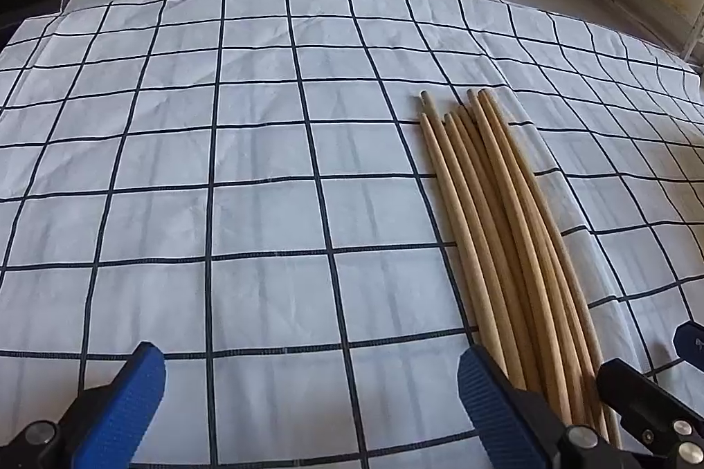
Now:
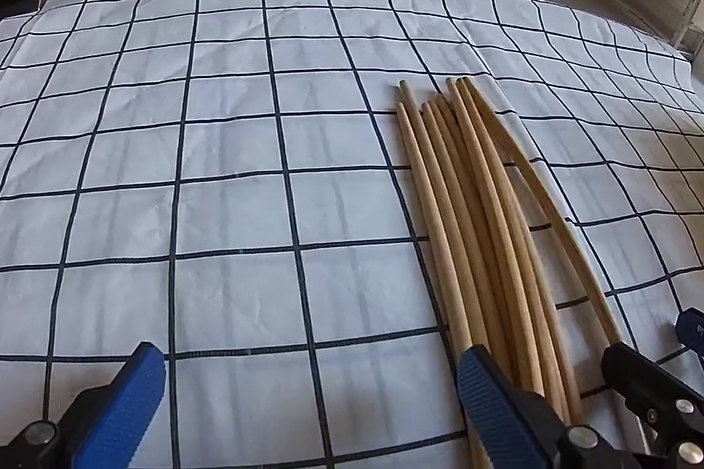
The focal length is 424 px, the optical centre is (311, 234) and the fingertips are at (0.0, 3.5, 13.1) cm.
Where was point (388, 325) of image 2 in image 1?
[417, 326]
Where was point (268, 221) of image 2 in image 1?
[302, 225]
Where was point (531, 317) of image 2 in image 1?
[554, 321]
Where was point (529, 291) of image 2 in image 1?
[552, 296]
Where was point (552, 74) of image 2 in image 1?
[567, 86]
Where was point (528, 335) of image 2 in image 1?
[552, 338]
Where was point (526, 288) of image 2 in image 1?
[549, 293]
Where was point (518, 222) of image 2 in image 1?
[539, 229]
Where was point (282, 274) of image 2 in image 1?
[316, 276]
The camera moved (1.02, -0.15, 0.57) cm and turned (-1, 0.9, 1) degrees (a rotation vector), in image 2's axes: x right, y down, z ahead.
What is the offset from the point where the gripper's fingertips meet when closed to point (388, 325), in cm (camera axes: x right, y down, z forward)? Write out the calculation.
Same point in image 1: (417, 326)
Lens distortion: too large to triangulate
Estimated depth ≈ 14.3 cm
Right of the camera = (x − centre x) × depth / focal length = (388 − 311) × 14.3 / 424 = 2.6 cm
Down from the camera = (y − centre y) × depth / focal length = (325 − 234) × 14.3 / 424 = 3.1 cm
From the fingertips = (right, down, depth) − fingertips = (2.6, 3.1, 14.3) − (0.0, 3.5, 13.1) = (2.6, -0.4, 1.2) cm
Would the fingertips close on that exact spot? maybe
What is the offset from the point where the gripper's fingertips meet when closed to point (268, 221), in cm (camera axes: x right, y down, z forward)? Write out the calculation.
Same point in image 1: (302, 225)
Lens distortion: small
Without the rotation = (302, 225) rotated by (1, -0.9, -1) degrees = (295, 218)
Shift in x = 295 − 268 = 27 px
Pixels from centre = 295 − 311 = -16 px
Depth = (focal length × move right − pixels from centre × move ahead) / shift = (424 × 1.02 − (-16) × 0.57) / 27 = (432.48 − (-9.12)) / 27 = 441.6 / 27 = 16.4 cm
Right of the camera = (x − centre x) × depth / focal length = (268 − 311) × 16.4 / 424 = -1.7 cm
Down from the camera = (y − centre y) × depth / focal length = (221 − 234) × 16.4 / 424 = -0.5 cm
From the fingertips = (right, down, depth) − fingertips = (-1.7, -0.5, 16.4) − (0.0, 3.5, 13.1) = (-1.7, -4.0, 3.3) cm
Would the fingertips close on that exact spot? no
